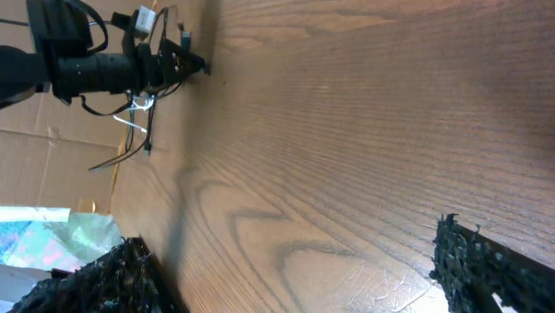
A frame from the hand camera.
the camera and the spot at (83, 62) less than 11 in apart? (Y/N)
N.
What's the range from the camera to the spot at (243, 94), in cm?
About 38.7 cm.
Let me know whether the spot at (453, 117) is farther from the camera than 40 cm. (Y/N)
N.
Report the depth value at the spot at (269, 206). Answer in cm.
About 30.9 cm.
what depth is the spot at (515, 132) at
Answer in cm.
About 15.8 cm.
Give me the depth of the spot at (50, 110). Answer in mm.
About 793 mm.
